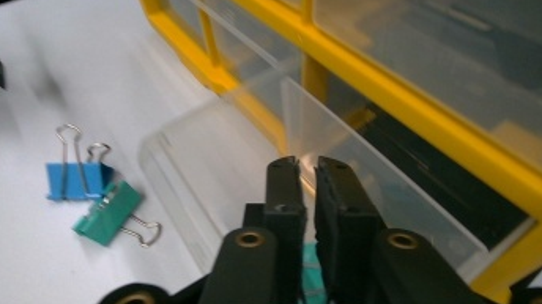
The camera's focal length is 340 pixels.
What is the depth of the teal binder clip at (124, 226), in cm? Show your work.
Real size ≈ 4.6 cm
Edges: (94, 201), (147, 246)
Size in the image = √((147 - 94)² + (246 - 201)²) = 70 px
Distance = focal length · real size / size in the image = 340 · 4.6 / 70 = 22.3 cm
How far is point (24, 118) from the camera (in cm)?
31.1
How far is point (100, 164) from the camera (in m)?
0.246
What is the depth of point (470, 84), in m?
0.107
